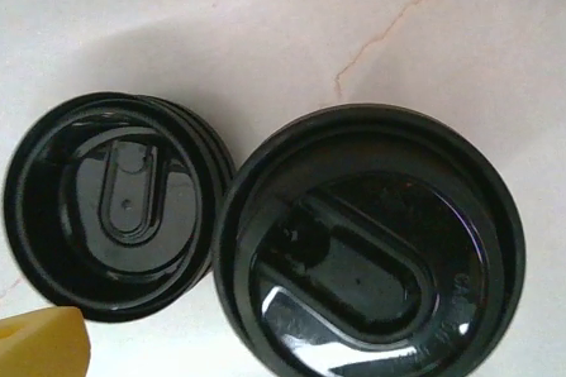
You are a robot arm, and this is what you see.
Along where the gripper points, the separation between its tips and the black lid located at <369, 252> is 32 mm.
